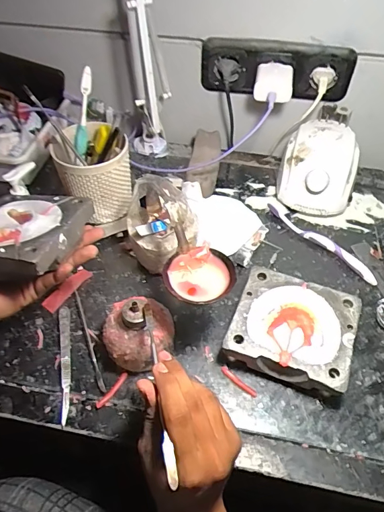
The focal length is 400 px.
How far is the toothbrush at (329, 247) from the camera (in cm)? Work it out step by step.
Edge pixels: (268, 204), (377, 282)
True size parallel to the image plane ≈ 18.6 cm
Size in pixels = √((377 − 268)² + (282 − 204)²) = 134 px
Distance from the camera = focal length × true size / size in pixels = 400 × 18.6 / 134 = 55.5 cm
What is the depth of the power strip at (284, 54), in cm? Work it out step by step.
Edge pixels: (201, 62), (352, 76)
True size parallel to the image plane ≈ 22.6 cm
Size in pixels = √((352 − 201)² + (76 − 62)²) = 152 px
Distance from the camera = focal length × true size / size in pixels = 400 × 22.6 / 152 = 59.5 cm
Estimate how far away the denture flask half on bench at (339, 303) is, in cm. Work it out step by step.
Edge pixels: (234, 313), (352, 352)
True size parallel to the image plane ≈ 14.1 cm
Size in pixels = √((352 − 234)² + (352 − 313)²) = 124 px
Distance from the camera = focal length × true size / size in pixels = 400 × 14.1 / 124 = 45.5 cm
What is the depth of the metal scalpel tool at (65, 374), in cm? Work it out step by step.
Edge pixels: (63, 306), (66, 422)
True size parallel to the image plane ≈ 12.9 cm
Size in pixels = √((66 − 63)² + (422 − 306)²) = 116 px
Distance from the camera = focal length × true size / size in pixels = 400 × 12.9 / 116 = 44.5 cm
